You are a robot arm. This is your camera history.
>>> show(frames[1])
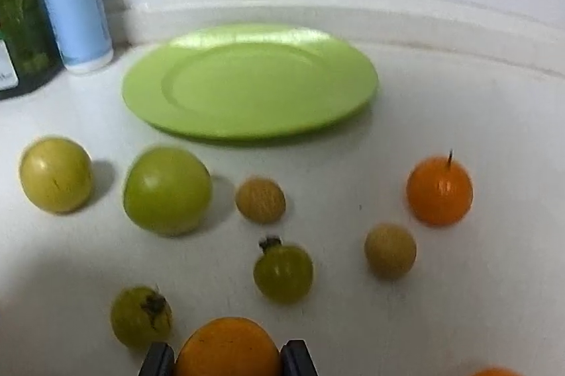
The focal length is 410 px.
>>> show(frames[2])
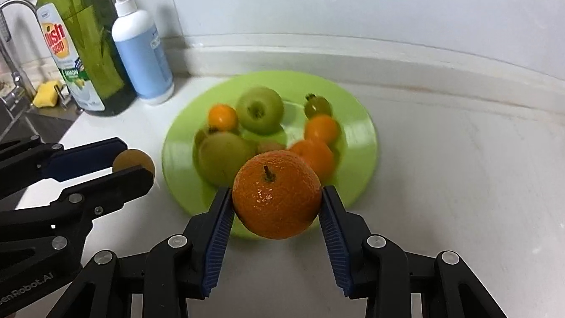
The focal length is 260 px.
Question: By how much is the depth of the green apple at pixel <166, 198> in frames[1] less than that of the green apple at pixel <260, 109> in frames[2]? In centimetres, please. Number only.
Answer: 5.2

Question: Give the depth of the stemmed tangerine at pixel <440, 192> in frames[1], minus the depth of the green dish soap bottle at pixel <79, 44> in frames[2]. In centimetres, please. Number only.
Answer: -5.0

